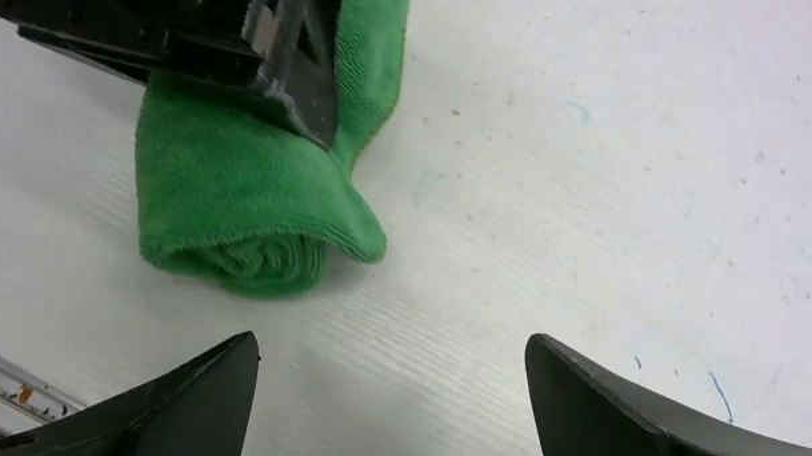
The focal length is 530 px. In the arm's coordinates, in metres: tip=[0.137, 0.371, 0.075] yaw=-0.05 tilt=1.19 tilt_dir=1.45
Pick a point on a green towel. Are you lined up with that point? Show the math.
Green towel: pixel (244, 204)
Going straight down, the gripper lands at: (365, 378)
Gap right in the image ≈ -0.043 m
Gap up in the image ≈ 0.037 m
Image right, in the arm's axes = (cos(yaw), sin(yaw)) = (cos(-0.05), sin(-0.05)) = (0.999, -0.050)
Image up, in the arm's axes = (-sin(yaw), cos(yaw)) = (0.050, 0.999)
Move = gap right · image right + gap up · image up = -0.043 · (0.999, -0.050) + 0.037 · (0.050, 0.999) = (-0.041, 0.039) m
Target = tip + move = (0.137, 0.371) + (-0.041, 0.039) = (0.096, 0.410) m
Length of the move = √((-0.041)² + 0.039²) = 0.057 m
Lined up (within 0.02 m)? 0.057 ≥ 0.02, so no
